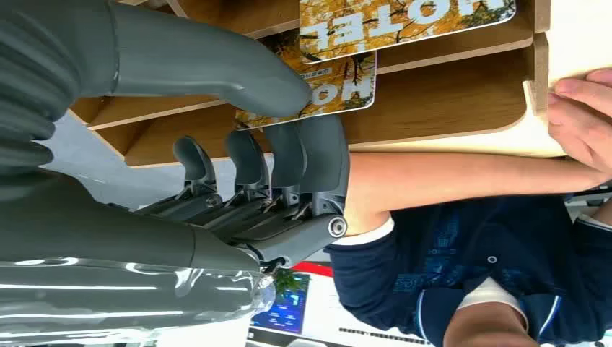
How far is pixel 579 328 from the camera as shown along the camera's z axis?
0.516m

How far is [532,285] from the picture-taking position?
0.549m

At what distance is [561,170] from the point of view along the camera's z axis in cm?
48.3

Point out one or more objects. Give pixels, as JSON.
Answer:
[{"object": "card", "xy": [339, 90]}]

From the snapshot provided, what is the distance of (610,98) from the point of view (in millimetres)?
280

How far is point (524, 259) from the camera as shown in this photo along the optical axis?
566mm

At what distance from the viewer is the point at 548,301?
52.7cm

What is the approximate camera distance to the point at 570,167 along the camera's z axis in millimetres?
484

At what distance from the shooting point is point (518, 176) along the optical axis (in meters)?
0.475
